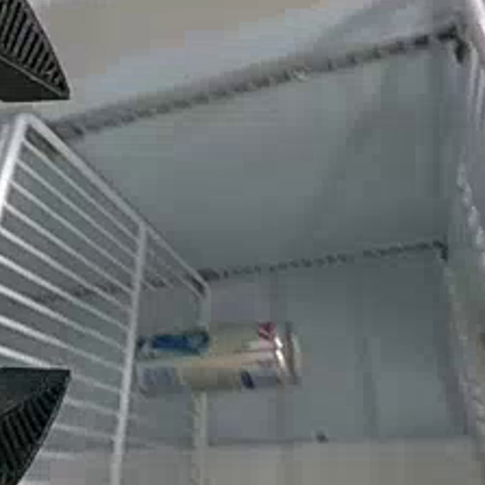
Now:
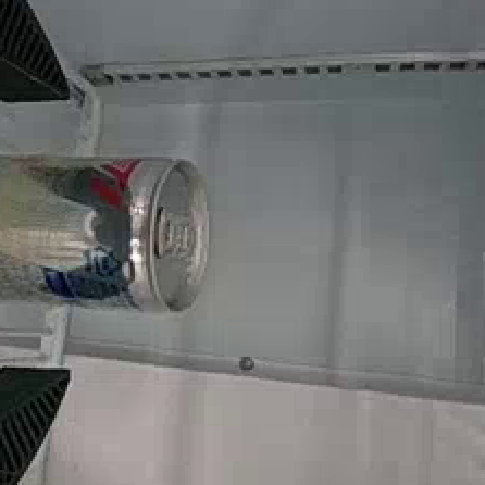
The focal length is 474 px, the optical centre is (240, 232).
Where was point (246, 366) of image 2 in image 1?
[321, 439]
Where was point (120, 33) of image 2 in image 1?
[228, 255]
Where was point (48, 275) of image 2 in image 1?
[243, 376]
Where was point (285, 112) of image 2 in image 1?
[321, 281]
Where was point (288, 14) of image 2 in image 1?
[316, 238]
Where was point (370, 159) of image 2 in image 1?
[375, 303]
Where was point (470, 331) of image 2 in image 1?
[453, 397]
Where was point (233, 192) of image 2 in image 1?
[298, 332]
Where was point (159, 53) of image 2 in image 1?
[247, 261]
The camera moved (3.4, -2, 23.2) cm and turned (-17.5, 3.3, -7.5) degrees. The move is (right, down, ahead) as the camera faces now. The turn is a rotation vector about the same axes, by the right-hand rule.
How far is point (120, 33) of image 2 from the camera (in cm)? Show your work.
Match in image 1: (228, 255)
Lens distortion: small
Without the rotation = (228, 255) rotated by (17.5, -3.3, 7.5) degrees = (206, 104)
Disparity in x = 206 - 120 = 86 px
Pixels from centre = 206 - 240 = -34 px
Depth = (focal length * move right - pixels from centre * move ahead) / disparity = (474 * 3.4 - (-34) * 23.2) / 86 = (1611.6 - (-788.8)) / 86 = 2400.4 / 86 = 27.9 cm
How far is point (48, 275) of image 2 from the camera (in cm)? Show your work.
Match in image 1: (243, 376)
Lens distortion: small
Without the rotation = (243, 376) rotated by (17.5, -3.3, 7.5) degrees = (207, 225)
Disparity in x = 207 - 48 = 159 px
Pixels from centre = 207 - 240 = -33 px
Depth = (focal length * move right - pixels from centre * move ahead) / disparity = (474 * 3.4 - (-33) * 23.2) / 159 = (1611.6 - (-765.6)) / 159 = 2377.2 / 159 = 15.0 cm
